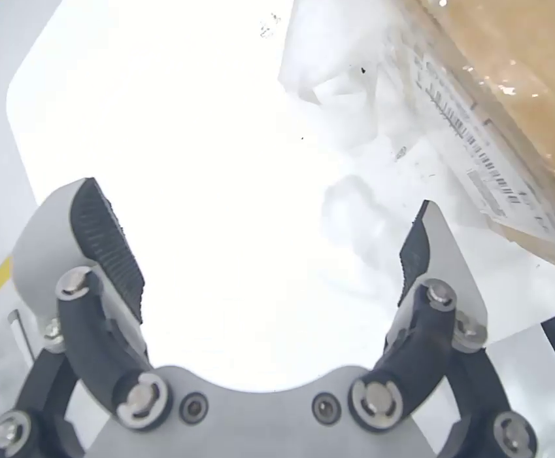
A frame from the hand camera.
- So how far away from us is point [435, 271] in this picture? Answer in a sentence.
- Point [435, 271] sits 10 centimetres from the camera.
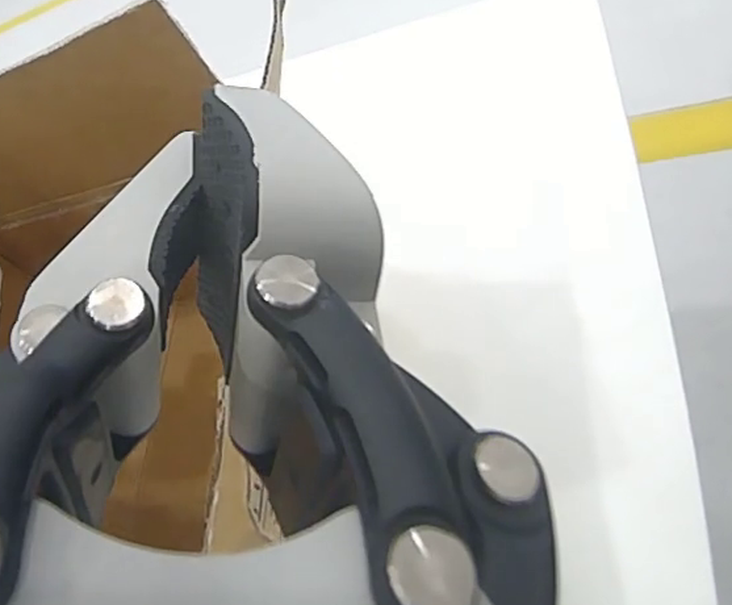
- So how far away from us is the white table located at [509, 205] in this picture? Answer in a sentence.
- The white table located at [509, 205] sits 49 centimetres from the camera.
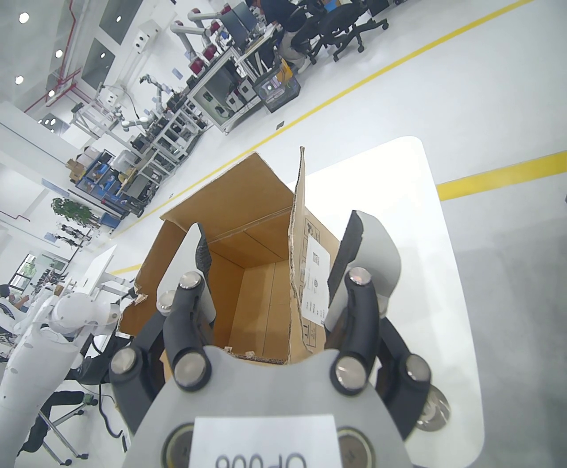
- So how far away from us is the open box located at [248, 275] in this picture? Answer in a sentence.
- The open box located at [248, 275] sits 60 centimetres from the camera.
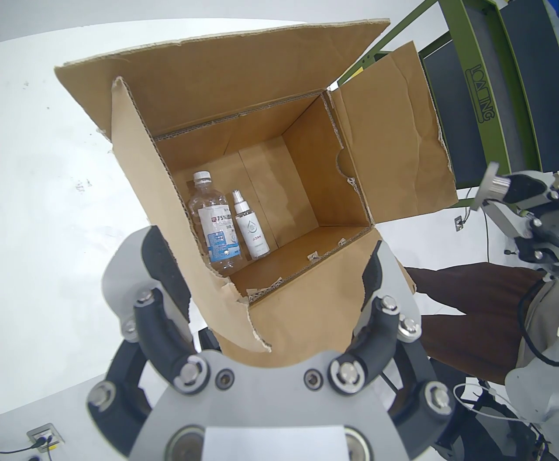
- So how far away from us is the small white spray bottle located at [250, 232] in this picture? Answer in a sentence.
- The small white spray bottle located at [250, 232] sits 41 centimetres from the camera.
